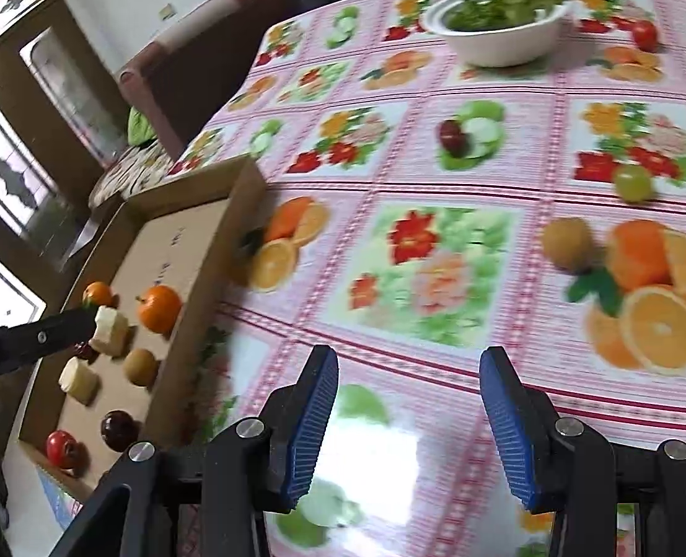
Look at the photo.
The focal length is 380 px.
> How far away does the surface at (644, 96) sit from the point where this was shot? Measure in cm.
It's 20.2 centimeters away.
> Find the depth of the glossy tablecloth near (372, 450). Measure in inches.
Maybe 6.5 inches.
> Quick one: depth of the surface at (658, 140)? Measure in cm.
The camera is 17.9 centimeters from the surface at (658, 140).
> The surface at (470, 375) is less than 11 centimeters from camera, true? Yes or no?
No.
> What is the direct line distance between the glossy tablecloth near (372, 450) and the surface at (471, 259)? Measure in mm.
Best guess: 114 millimeters.
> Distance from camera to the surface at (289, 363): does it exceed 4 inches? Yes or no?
Yes.
